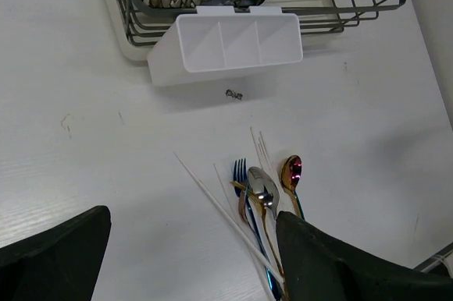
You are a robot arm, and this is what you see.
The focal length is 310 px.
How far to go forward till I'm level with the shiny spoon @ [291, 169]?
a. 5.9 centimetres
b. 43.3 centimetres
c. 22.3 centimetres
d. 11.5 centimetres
c

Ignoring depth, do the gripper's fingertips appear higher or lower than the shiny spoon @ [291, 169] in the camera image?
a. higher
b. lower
b

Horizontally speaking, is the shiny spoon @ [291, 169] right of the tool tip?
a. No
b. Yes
b

